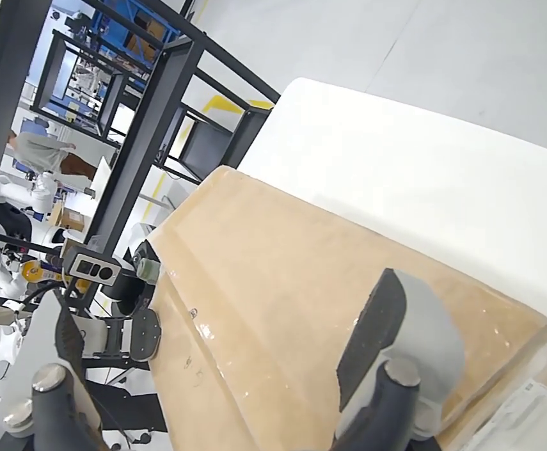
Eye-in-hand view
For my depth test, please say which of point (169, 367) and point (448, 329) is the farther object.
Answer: Point (169, 367).
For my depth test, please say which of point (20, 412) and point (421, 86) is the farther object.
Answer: Point (421, 86).
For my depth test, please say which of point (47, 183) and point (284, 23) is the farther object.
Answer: Point (284, 23).
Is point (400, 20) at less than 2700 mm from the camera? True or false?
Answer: True.
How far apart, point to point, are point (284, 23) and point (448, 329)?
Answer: 2287 mm.
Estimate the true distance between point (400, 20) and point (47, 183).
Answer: 1720 mm.
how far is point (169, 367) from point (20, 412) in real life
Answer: 254 mm.
